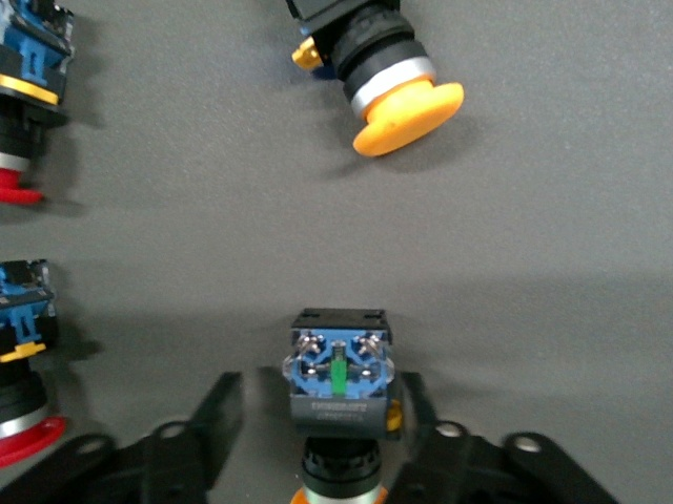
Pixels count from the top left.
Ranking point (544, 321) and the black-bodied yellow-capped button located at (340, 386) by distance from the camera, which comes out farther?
point (544, 321)
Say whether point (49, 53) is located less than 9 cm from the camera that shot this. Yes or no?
no
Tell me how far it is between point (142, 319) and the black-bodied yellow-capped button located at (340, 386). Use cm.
9.0 cm
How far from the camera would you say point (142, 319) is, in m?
0.168 m
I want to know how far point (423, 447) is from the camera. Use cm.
10.5 cm
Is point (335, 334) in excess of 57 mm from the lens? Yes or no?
yes
